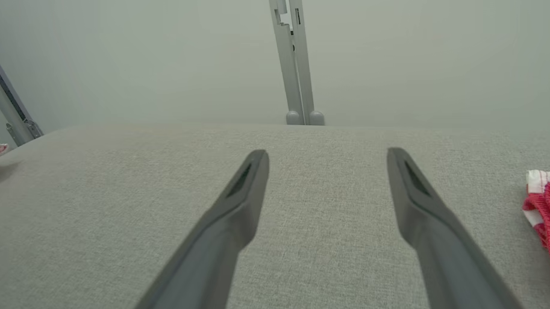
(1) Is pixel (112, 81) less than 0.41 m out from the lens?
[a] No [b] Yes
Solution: [a] No
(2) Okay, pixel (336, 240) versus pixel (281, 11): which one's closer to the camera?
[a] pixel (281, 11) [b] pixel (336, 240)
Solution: [b] pixel (336, 240)
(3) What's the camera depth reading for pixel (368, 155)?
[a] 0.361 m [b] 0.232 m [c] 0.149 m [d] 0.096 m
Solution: [a] 0.361 m
